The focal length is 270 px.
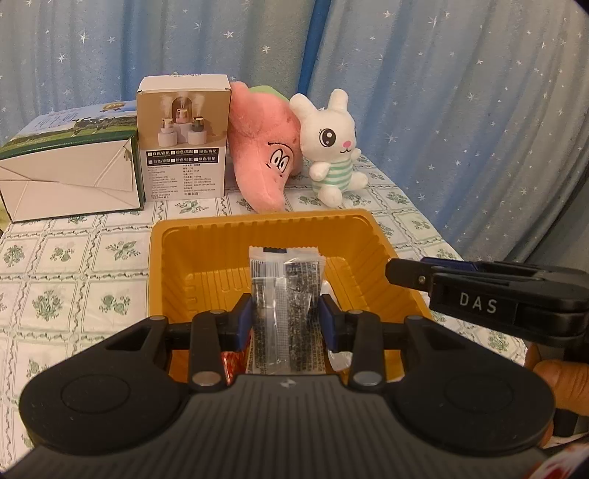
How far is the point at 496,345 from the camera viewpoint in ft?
0.988

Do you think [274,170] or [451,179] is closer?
[274,170]

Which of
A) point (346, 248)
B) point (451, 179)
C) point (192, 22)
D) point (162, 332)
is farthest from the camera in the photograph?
point (451, 179)

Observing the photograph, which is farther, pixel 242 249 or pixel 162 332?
pixel 242 249

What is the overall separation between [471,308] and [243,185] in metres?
0.358

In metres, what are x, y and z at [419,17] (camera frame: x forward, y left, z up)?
(0.462, -0.326, 0.535)

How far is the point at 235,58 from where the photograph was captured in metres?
0.525

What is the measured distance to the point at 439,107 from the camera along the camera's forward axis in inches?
24.82

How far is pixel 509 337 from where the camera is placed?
0.313 meters

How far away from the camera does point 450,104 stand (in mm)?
618

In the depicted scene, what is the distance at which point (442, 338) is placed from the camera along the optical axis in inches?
2.96

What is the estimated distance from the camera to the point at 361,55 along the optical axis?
496 mm

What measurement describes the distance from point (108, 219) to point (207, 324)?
0.364 meters

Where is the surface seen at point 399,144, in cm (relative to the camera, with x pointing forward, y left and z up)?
(72.0, -32.4, 25.6)

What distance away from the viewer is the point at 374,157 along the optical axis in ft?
2.439

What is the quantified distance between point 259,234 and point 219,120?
17.5 cm

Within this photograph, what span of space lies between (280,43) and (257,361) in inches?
21.80

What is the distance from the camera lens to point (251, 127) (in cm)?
39.5

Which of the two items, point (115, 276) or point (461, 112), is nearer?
point (115, 276)

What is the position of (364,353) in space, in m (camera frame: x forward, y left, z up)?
(0.072, -0.023, -0.035)

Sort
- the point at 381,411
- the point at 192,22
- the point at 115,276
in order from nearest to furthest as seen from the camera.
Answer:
1. the point at 381,411
2. the point at 115,276
3. the point at 192,22

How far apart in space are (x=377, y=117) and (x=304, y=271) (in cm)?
64.4

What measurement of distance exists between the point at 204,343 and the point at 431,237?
0.480 meters
